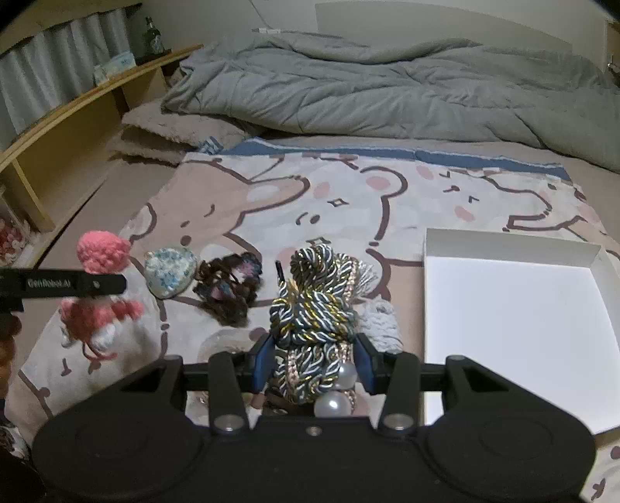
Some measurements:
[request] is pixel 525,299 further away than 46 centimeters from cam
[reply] no
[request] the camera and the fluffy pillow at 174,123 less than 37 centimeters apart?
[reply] no
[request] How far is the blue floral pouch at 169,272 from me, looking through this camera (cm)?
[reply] 39.2 centimeters
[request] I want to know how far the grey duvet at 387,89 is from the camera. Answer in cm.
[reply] 68.0 centimeters
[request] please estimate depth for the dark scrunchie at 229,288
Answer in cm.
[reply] 33.3 centimeters
